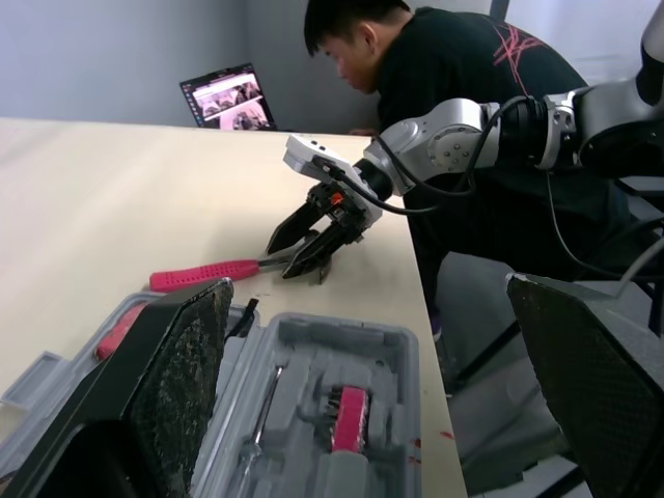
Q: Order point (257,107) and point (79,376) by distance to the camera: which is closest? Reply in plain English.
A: Looks like point (79,376).
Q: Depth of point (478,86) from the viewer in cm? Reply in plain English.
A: It's 77.1 centimeters away.
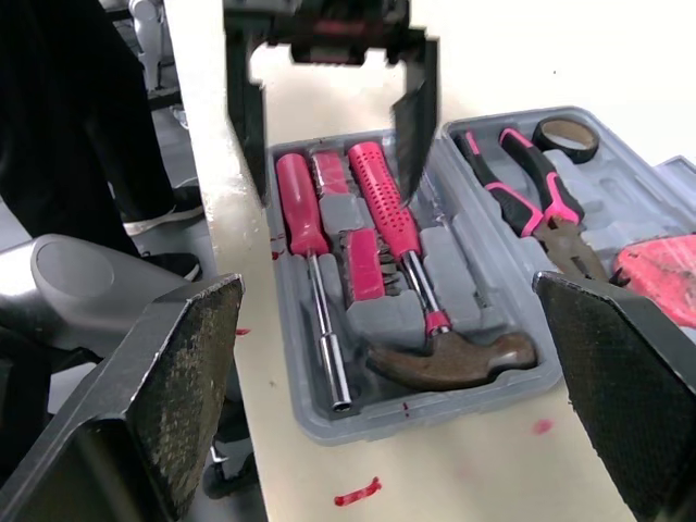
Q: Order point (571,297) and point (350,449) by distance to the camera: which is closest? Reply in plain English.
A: Looks like point (571,297).
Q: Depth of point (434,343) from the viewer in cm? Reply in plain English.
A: It's 19.4 centimeters away.
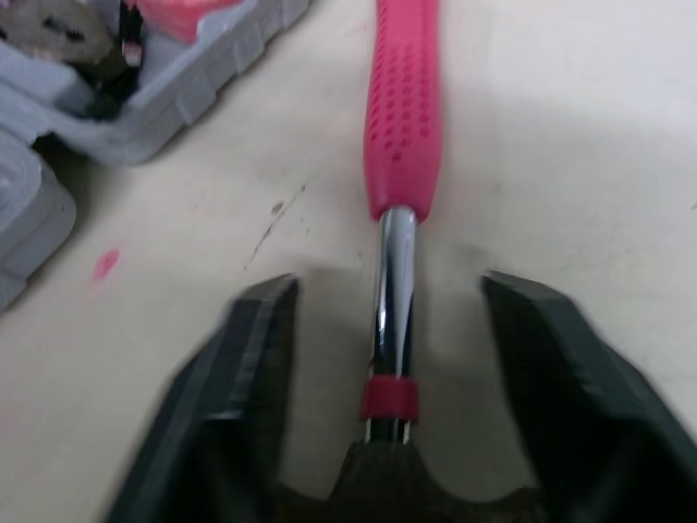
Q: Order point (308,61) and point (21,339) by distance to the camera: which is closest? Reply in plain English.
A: Looks like point (21,339).
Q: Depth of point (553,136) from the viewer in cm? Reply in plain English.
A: It's 12.4 centimeters away.
